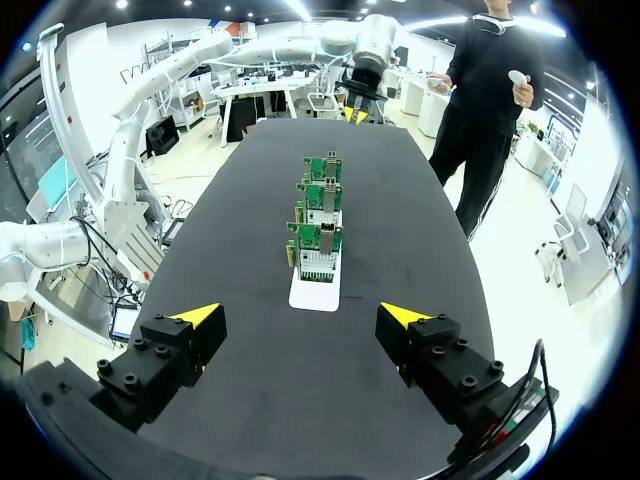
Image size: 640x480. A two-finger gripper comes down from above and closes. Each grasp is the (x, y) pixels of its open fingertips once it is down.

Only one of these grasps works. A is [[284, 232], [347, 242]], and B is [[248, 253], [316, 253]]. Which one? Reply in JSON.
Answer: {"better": "A", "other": "finger_hits_object"}

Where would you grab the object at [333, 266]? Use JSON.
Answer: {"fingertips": [[281, 236], [349, 242]]}

